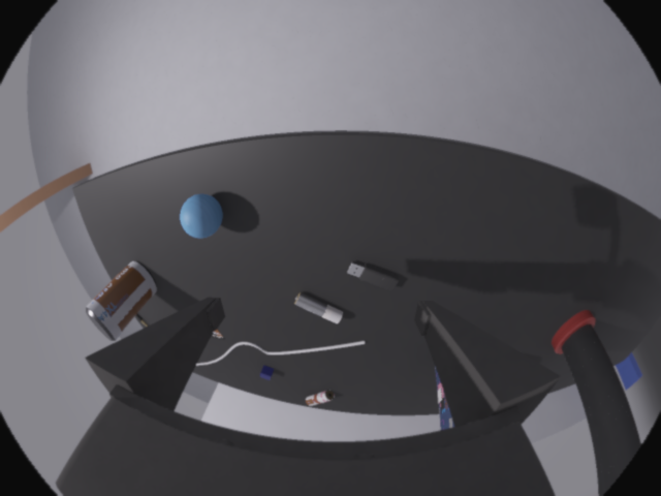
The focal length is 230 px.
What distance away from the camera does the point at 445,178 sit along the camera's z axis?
15.1 centimetres

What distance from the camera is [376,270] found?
0.650 feet

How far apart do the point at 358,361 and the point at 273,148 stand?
0.285m

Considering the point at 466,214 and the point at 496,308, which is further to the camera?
the point at 496,308

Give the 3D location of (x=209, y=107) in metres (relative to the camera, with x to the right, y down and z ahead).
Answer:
(-0.513, -0.592, 0.747)

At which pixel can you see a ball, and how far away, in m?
(201, 216), 0.165 m

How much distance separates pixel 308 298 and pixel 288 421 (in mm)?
739

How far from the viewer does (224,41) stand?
0.581 meters

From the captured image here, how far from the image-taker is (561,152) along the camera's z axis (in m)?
0.565

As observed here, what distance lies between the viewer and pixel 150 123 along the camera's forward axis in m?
0.797

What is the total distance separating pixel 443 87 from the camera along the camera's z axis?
591 millimetres

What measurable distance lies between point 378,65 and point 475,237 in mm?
746

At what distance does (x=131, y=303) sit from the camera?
236mm

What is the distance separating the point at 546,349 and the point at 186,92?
1414 mm

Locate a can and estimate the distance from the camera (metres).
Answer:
(121,300), 0.220 metres

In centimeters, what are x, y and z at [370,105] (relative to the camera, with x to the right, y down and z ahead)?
(13.8, -49.4, 68.3)

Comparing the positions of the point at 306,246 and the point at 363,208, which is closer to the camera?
the point at 363,208

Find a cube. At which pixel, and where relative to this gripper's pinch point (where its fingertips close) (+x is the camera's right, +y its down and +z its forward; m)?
(266,372), offset (-0.102, 0.181, 0.230)

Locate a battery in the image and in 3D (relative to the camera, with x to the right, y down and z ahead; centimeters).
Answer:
(318, 308), at (-1.2, 6.2, 22.9)

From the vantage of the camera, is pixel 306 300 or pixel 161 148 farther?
pixel 161 148

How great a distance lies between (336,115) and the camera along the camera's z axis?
2.363 ft
